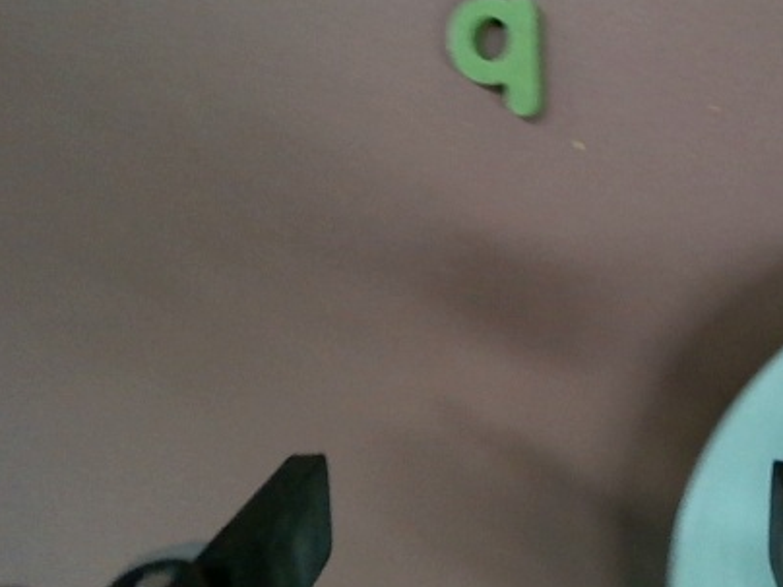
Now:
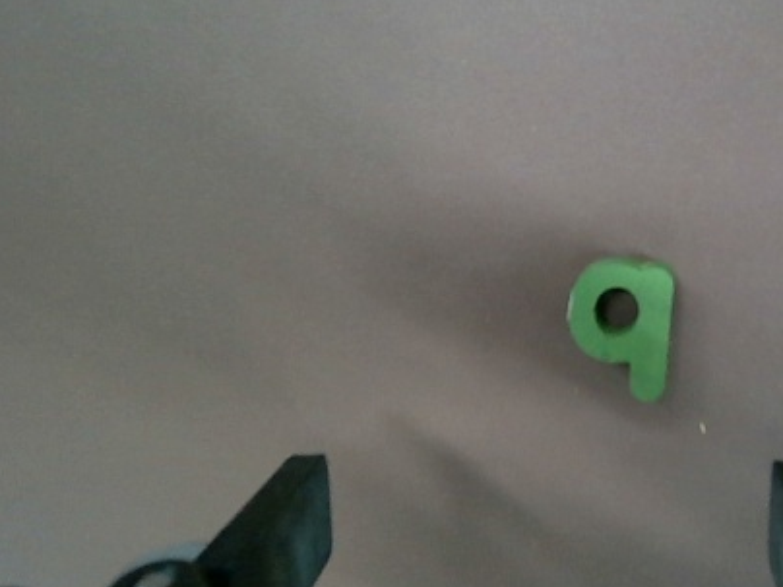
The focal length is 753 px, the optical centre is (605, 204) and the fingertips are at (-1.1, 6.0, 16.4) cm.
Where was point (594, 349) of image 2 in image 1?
[475, 73]
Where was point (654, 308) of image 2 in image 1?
[521, 31]
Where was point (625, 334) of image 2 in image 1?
[499, 57]
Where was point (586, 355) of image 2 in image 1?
[468, 79]
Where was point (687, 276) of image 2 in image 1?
[549, 6]
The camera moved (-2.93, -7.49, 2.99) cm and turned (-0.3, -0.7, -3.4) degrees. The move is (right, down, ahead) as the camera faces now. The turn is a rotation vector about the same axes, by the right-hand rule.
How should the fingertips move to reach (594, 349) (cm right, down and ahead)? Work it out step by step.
Same point in image 1: (475, 73)
Lens distortion: small
Without the rotation = (475, 73) rotated by (0.3, 0.7, 3.4) degrees = (492, 62)
Disparity in y = 62 - 349 = -287 px
Pixels from centre = 62 - 204 = -142 px
Depth = (focal length · move down - pixels from centre · move ahead) / disparity = (753 · (-7.49) - (-142) · 2.99) / (-287) = (-5639.97 - (-424.58)) / (-287) = -5215.39 / (-287) = 18.2 cm
Right of the camera = (x - centre x) · depth / focal length = (594 - 605) · 18.2 / 753 = -0.3 cm
Down from the camera = (y - centre y) · depth / focal length = (349 - 204) · 18.2 / 753 = 3.5 cm
Offset = (right, down, depth) - fingertips = (-0.3, 3.5, 18.2) - (-1.1, 6.0, 16.4) = (0.8, -2.5, 1.8) cm
Between the fingers? no
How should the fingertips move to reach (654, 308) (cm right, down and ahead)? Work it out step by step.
Same point in image 1: (521, 31)
Lens distortion: small
Without the rotation = (521, 31) rotated by (0.3, 0.7, 3.4) degrees = (541, 23)
Disparity in y = 23 - 308 = -285 px
Pixels from centre = 23 - 204 = -181 px
Depth = (focal length · move down - pixels from centre · move ahead) / disparity = (753 · (-7.49) - (-181) · 2.99) / (-285) = (-5639.97 - (-541.19)) / (-285) = -5098.78 / (-285) = 17.9 cm
Right of the camera = (x - centre x) · depth / focal length = (654 - 605) · 17.9 / 753 = 1.2 cm
Down from the camera = (y - centre y) · depth / focal length = (308 - 204) · 17.9 / 753 = 2.5 cm
Offset = (right, down, depth) - fingertips = (1.2, 2.5, 17.9) - (-1.1, 6.0, 16.4) = (2.3, -3.5, 1.5) cm
Between the fingers? no
